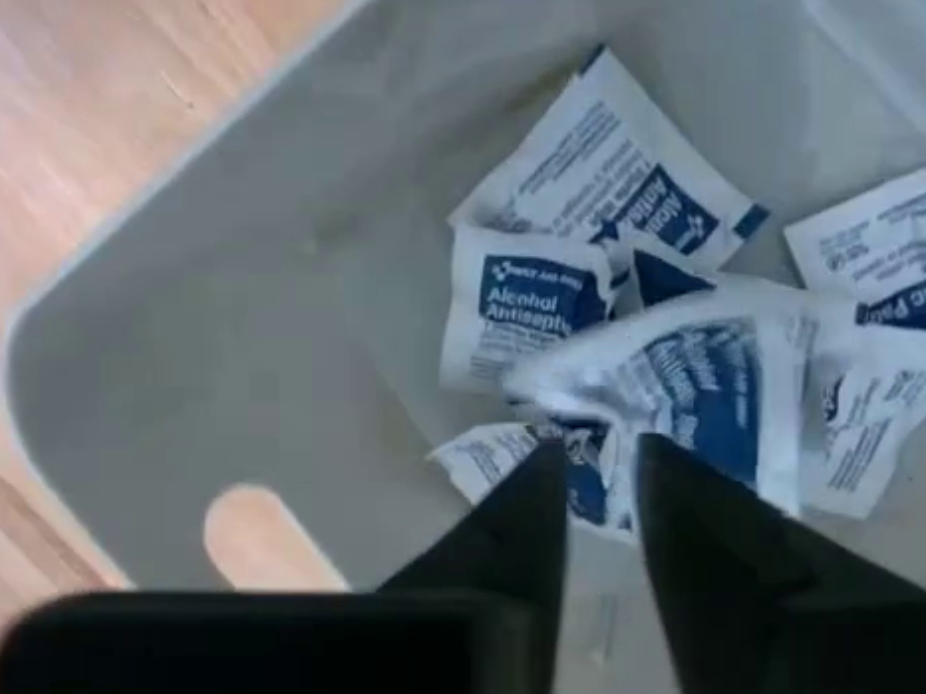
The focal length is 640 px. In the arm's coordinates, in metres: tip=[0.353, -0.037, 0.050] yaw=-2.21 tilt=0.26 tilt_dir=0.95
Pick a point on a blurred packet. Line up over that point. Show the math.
Blurred packet: at (696, 366)
Spot straight below the gripper: (621, 395)
Gap right in the picture ~ 0.015 m
Gap up in the picture ~ 0.007 m
Picture right, in the arm's axes = (cos(yaw), sin(yaw)) = (cos(-2.21), sin(-2.21)) = (-0.597, -0.803)
Picture up, in the arm's axes = (-sin(yaw), cos(yaw)) = (0.803, -0.597)
Move = gap right * picture right + gap up * picture up = 0.015 * (-0.597, -0.803) + 0.007 * (0.803, -0.597) = (-0.003, -0.016) m
New position = tip + move = (0.353, -0.037) + (-0.003, -0.016) = (0.350, -0.053) m
Distance to move = sqrt((-0.003)**2 + (-0.016)**2) = 0.016 m
Lined up already (within 0.02 m)? 0.016 < 0.02, so yes
